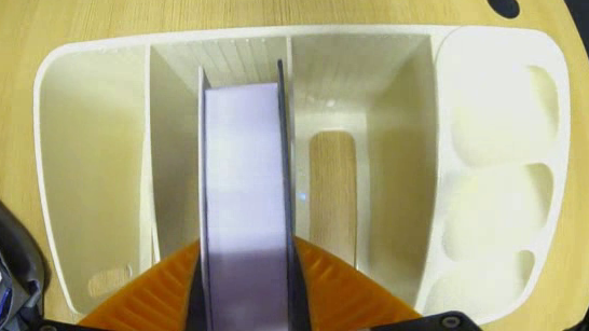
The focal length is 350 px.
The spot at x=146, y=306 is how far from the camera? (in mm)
It's 99mm away.
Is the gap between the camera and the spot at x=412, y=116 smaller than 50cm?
yes
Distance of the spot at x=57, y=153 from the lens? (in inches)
Maybe 8.0in.
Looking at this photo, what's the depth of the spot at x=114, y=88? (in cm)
Roughly 23.3cm.
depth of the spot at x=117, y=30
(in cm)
36.0cm, roughly.
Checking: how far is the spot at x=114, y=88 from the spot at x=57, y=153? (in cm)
Best guess: 7.3cm.
